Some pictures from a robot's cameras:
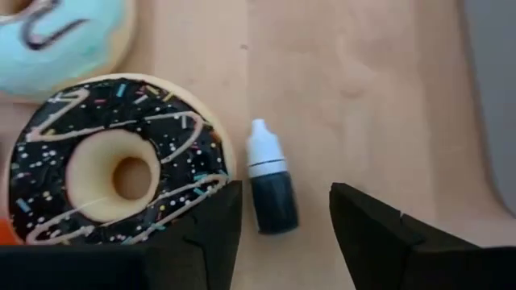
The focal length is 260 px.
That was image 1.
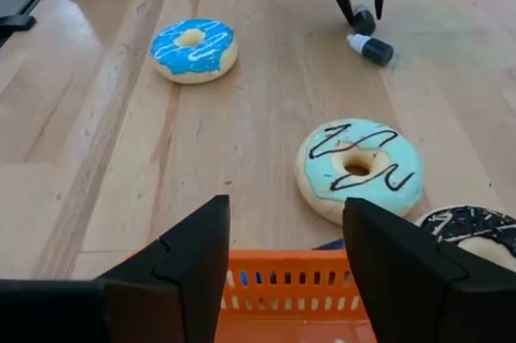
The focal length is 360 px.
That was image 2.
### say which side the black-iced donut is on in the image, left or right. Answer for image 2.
right

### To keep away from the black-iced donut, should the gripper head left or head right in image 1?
right

